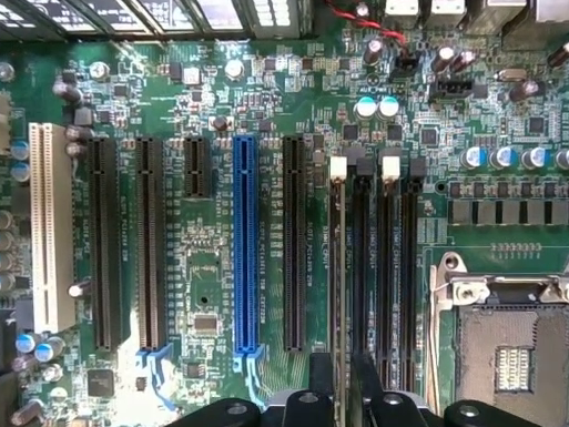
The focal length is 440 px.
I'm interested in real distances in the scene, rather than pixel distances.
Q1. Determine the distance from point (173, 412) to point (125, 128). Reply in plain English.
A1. The distance separating point (173, 412) and point (125, 128) is roughly 12.7cm.

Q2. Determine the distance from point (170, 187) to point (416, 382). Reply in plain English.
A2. The distance separating point (170, 187) and point (416, 382) is roughly 13.6cm.

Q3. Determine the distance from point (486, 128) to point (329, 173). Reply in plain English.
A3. The distance separating point (486, 128) and point (329, 173) is roughly 7.1cm.

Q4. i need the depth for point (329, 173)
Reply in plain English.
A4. The range from the camera to point (329, 173) is 17.6cm.

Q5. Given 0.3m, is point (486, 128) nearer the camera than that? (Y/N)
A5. Y.

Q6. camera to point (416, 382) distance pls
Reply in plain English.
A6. Looking through the camera, point (416, 382) is about 18.3cm away.

